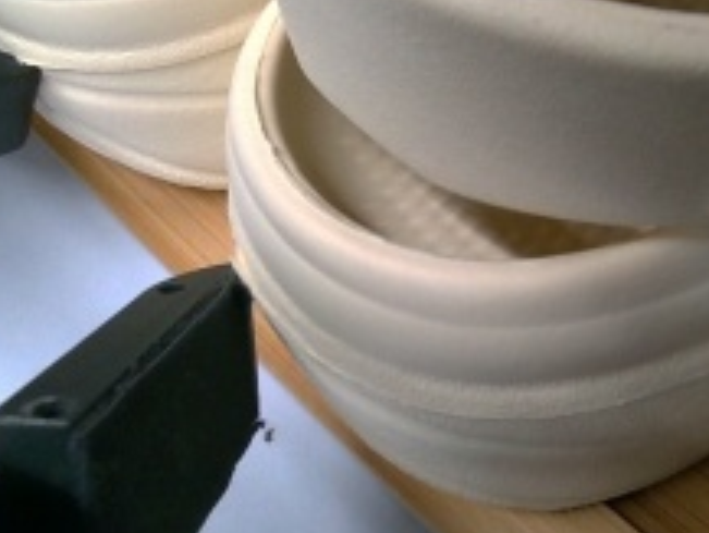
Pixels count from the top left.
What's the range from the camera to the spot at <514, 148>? 56 millimetres
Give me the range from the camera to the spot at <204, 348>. 81 millimetres
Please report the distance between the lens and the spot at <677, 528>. 105 millimetres
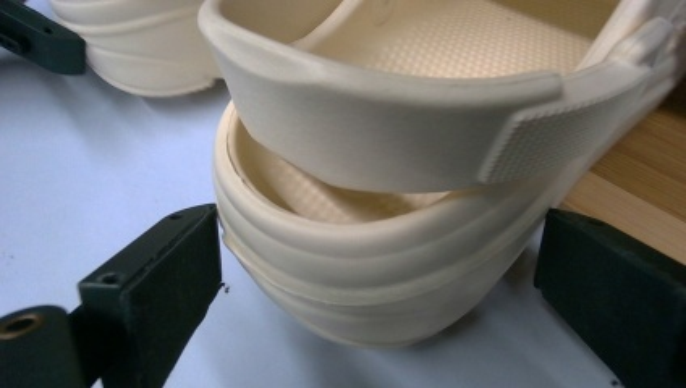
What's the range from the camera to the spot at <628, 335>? 66 millimetres
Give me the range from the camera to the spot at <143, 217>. 161 millimetres
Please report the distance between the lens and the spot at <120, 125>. 201 millimetres
